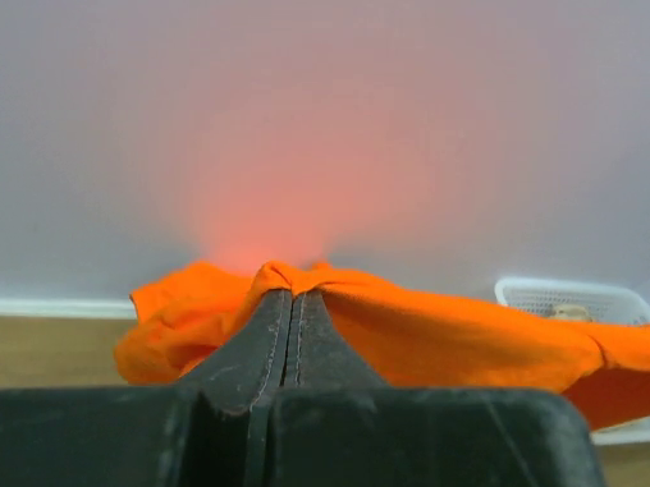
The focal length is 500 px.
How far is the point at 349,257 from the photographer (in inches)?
26.82

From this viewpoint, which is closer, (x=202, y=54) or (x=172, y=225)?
(x=202, y=54)

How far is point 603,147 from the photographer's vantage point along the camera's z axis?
611 mm

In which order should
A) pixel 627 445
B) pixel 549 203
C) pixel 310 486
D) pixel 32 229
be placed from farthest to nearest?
pixel 627 445, pixel 549 203, pixel 32 229, pixel 310 486

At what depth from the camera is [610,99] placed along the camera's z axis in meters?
0.55

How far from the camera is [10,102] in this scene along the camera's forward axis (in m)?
0.42

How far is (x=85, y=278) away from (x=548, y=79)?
0.57m

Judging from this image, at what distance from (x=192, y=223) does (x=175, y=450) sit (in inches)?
21.87

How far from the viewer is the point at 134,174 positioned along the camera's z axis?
0.50 m

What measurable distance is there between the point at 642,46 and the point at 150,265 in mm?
592

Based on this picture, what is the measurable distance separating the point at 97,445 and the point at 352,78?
0.47 m

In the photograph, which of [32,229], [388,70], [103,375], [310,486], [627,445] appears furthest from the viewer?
[627,445]

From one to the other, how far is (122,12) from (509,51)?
34.8 cm

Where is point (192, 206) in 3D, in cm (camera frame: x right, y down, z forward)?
(-14.7, -4.1, 55.2)

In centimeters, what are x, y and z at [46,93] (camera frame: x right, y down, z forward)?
(-23.6, -12.7, 41.7)

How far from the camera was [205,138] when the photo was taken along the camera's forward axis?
0.48 metres

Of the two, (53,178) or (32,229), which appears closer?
(53,178)

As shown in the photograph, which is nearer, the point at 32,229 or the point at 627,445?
the point at 32,229

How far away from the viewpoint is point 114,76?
0.42 metres

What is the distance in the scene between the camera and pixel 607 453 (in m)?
0.78

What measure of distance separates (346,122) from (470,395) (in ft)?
1.60

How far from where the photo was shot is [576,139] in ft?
1.94

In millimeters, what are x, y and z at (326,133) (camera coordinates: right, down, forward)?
(2, -112, 511)
